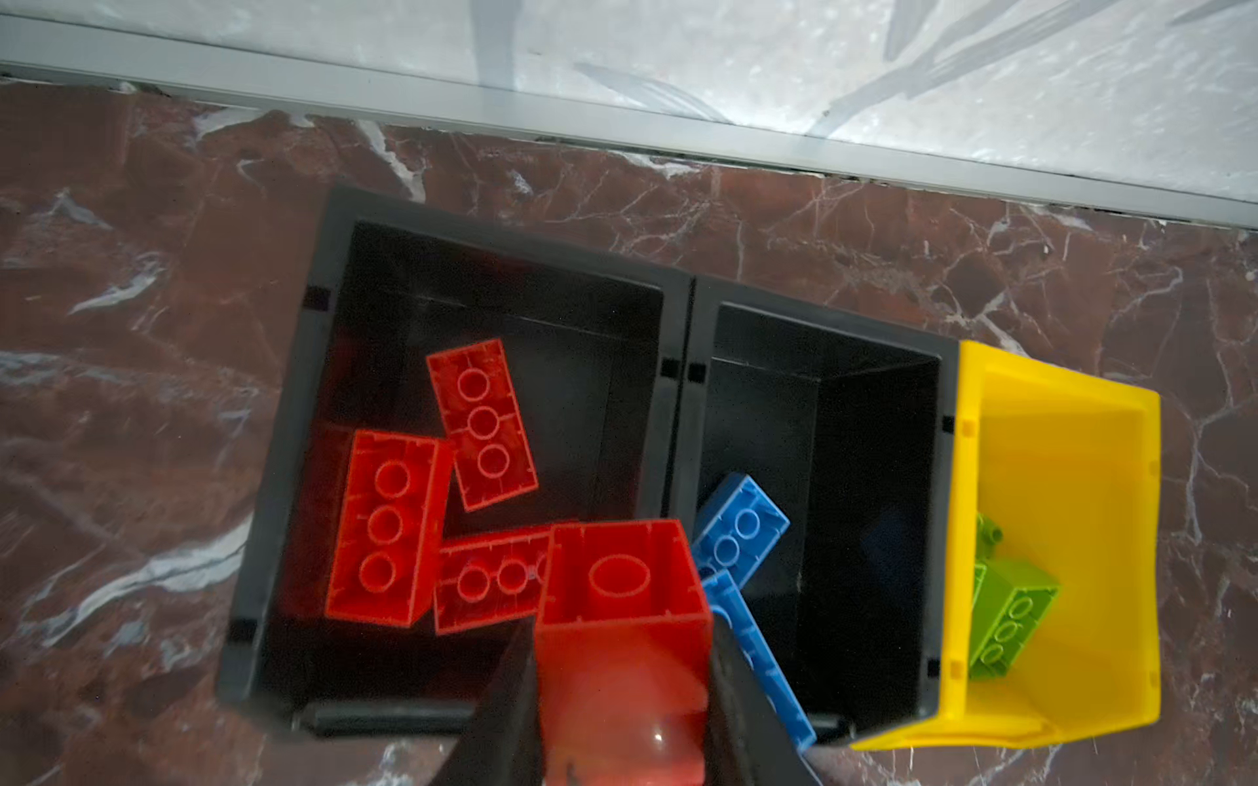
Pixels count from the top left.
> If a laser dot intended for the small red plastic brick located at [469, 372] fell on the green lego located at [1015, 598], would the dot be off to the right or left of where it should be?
Right.
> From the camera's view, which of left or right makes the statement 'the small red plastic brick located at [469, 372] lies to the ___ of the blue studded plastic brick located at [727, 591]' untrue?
Right.
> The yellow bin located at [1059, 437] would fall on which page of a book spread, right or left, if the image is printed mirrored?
Left.
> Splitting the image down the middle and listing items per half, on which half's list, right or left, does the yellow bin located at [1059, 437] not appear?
Left.
